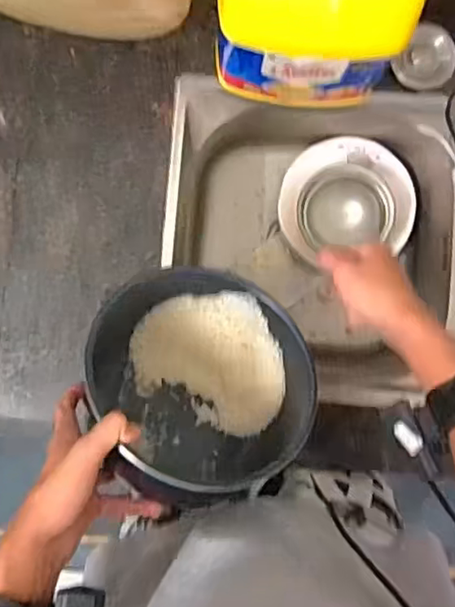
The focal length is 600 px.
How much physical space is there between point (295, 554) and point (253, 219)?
545 mm

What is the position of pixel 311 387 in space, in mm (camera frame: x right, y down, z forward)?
(82, 79, 617)

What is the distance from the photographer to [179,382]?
0.711 m

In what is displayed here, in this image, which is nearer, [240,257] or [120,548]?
[120,548]

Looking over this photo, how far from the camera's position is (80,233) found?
0.773 m

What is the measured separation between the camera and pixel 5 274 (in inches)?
30.29

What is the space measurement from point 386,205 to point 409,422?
15.90 inches

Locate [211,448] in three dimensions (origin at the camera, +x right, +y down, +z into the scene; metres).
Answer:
(-0.020, 0.153, 0.685)

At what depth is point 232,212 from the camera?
977mm

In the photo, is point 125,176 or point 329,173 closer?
point 125,176

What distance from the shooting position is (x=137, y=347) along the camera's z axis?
0.707 metres

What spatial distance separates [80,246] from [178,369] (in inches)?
8.38

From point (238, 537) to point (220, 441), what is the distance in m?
0.144

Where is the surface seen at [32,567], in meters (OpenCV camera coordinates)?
(-0.150, 0.196, 0.484)

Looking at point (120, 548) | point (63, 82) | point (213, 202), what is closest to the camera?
point (120, 548)

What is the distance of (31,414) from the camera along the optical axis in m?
0.788

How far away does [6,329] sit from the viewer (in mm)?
773

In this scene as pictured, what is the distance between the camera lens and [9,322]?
0.772 m

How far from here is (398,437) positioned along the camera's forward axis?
548 mm

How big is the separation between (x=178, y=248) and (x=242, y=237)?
22.1 cm

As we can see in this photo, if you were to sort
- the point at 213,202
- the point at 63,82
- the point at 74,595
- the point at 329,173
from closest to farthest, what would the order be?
the point at 74,595, the point at 63,82, the point at 329,173, the point at 213,202

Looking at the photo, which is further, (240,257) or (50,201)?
(240,257)

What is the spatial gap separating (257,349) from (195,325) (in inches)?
2.99
